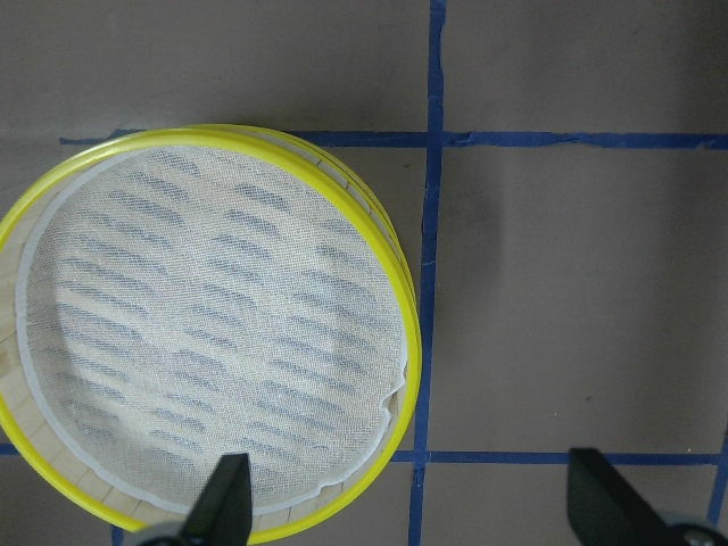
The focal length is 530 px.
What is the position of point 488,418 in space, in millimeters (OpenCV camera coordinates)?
(92, 109, 398)

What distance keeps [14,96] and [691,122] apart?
43.9 cm

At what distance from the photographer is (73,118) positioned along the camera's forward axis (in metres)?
0.345

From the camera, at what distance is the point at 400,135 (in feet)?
1.131

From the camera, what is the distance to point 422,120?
34.2cm

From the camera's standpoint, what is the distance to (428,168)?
13.77 inches

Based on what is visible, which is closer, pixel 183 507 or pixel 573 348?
pixel 183 507

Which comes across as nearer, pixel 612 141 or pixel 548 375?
pixel 612 141

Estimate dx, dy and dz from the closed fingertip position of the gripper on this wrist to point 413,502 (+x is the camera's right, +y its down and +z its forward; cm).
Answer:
(2.5, 12.4, 25.8)

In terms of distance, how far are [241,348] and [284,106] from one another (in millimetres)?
158

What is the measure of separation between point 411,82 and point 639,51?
14.4cm

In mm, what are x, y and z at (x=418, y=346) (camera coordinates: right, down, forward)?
(25, 35, 256)

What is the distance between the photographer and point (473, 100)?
33.8cm

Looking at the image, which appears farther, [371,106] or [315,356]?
[371,106]

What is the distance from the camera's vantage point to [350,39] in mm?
330

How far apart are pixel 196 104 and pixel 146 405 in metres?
0.190

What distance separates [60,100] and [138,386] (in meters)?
0.194

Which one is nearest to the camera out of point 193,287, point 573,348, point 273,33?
point 193,287

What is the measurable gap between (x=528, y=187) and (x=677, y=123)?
0.102 meters

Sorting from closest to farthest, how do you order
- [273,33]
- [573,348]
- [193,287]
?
1. [193,287]
2. [273,33]
3. [573,348]

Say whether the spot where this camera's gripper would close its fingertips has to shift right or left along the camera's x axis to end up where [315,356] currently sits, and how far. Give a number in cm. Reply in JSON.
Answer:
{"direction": "left", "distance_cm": 4.0}

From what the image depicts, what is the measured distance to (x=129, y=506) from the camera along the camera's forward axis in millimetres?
290

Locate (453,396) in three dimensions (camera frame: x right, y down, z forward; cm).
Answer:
(6.5, 9.2, 39.4)

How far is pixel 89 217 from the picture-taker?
0.907ft

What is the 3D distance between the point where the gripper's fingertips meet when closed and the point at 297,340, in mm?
143

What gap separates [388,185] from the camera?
1.161 ft

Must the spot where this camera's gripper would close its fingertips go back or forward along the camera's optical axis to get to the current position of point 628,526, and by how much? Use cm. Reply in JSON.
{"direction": "back", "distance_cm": 4.8}
